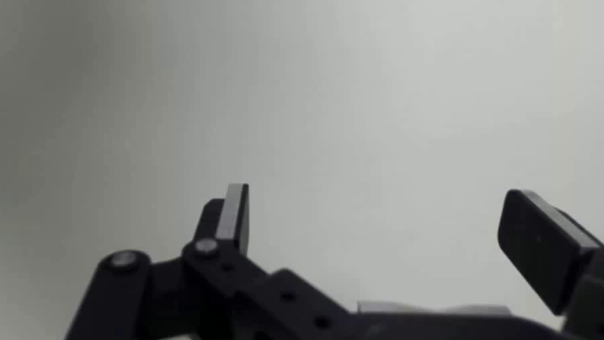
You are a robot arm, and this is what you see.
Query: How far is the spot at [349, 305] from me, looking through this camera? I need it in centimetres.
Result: 42.3
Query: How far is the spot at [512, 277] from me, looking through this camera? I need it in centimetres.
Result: 40.6
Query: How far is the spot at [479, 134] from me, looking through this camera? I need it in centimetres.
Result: 33.9
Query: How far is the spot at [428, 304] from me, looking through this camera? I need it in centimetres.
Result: 42.1
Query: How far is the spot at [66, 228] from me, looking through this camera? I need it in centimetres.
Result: 38.0
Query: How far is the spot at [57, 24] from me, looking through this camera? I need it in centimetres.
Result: 29.8
